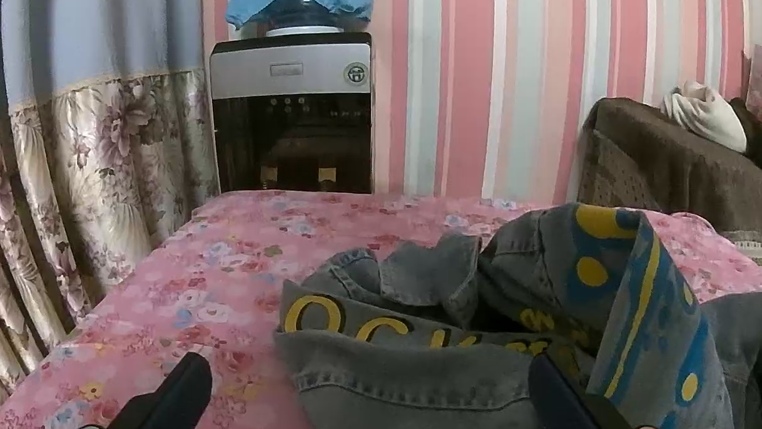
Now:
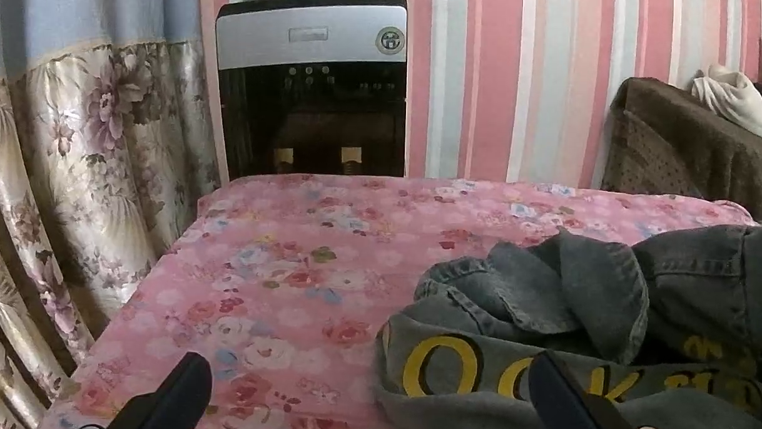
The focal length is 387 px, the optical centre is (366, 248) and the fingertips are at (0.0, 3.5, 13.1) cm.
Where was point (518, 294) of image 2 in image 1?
[400, 278]
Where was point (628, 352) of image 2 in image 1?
[458, 316]
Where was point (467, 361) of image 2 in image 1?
[332, 314]
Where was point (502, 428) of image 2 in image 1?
[336, 355]
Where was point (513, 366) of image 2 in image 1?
[372, 322]
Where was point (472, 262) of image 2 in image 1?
[361, 250]
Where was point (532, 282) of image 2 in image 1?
[415, 270]
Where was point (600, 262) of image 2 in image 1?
[455, 249]
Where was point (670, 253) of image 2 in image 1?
[503, 238]
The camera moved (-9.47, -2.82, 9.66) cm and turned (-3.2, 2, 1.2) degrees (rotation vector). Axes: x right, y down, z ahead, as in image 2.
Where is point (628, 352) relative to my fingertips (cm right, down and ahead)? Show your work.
Match in image 1: (458, 316)
Lens distortion: too large to triangulate
Estimated depth ≈ 18.4 cm
Right of the camera ≈ 15.5 cm
Down from the camera ≈ 6.2 cm
Offset = (right, down, depth) - fingertips = (15.5, 6.2, 18.4) - (0.0, 3.5, 13.1) = (15.5, 2.7, 5.3) cm
Between the fingers? no
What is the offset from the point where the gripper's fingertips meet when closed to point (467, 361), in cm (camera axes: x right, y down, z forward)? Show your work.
Match in image 1: (332, 314)
Lens distortion: small
Corrected for the turn = (332, 314) rotated by (3.2, -2, -1.2) degrees = (320, 293)
Parallax in x = 320 - 467 = -147 px
Pixels from centre = 320 - 366 = -46 px
Depth = (focal length × move right - pixels from centre × move ahead) / parallax = (387 × (-9.47) - (-46) × 9.66) / (-147) = (-3664.89 - (-444.36)) / (-147) = -3220.53 / (-147) = 21.9 cm
Right of the camera ≈ 6.0 cm
Down from the camera ≈ 6.8 cm
Offset = (right, down, depth) - fingertips = (6.0, 6.8, 21.9) - (0.0, 3.5, 13.1) = (6.0, 3.3, 8.8) cm
Between the fingers? no
